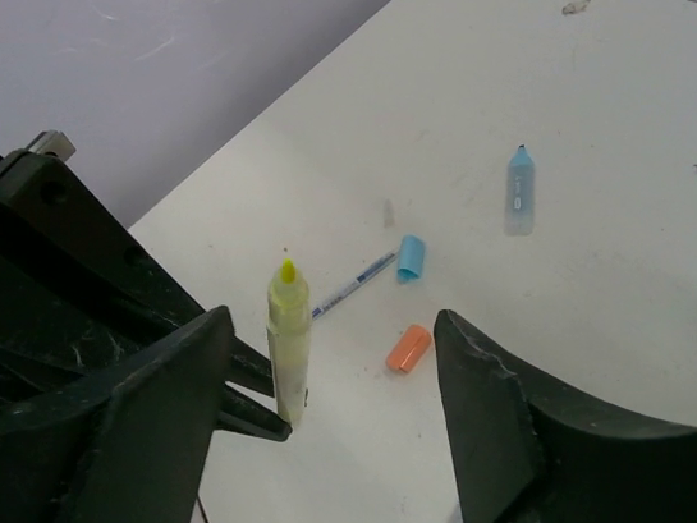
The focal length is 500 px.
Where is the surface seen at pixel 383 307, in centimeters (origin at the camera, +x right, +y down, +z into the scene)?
(3.4, 4.5, 48.5)

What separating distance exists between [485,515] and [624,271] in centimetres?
36.9

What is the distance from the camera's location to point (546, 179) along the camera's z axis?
0.478 m

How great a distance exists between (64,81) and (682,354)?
0.724m

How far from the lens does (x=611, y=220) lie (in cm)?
43.0

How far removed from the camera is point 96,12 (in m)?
0.607

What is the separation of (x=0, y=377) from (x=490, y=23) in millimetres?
639

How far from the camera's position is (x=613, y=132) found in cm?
47.2

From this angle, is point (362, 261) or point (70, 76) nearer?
point (362, 261)

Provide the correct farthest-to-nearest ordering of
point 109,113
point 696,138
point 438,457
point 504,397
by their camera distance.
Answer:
1. point 109,113
2. point 696,138
3. point 438,457
4. point 504,397

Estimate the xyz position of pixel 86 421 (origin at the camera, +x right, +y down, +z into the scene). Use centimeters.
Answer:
(-3.7, 2.2, 7.0)

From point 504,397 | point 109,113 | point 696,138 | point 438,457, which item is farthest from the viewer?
point 109,113

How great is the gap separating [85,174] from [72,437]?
0.743 meters

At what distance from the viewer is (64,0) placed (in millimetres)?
585

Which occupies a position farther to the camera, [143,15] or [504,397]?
[143,15]

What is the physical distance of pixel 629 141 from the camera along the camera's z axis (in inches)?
18.12

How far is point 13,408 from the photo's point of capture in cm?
7.8

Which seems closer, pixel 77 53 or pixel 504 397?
pixel 504 397

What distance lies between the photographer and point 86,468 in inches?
2.73

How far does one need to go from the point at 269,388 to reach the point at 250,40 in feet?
2.150

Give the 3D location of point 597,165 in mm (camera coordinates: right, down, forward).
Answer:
(233, -89, 463)

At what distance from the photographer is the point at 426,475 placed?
392 mm

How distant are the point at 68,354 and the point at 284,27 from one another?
68.6cm
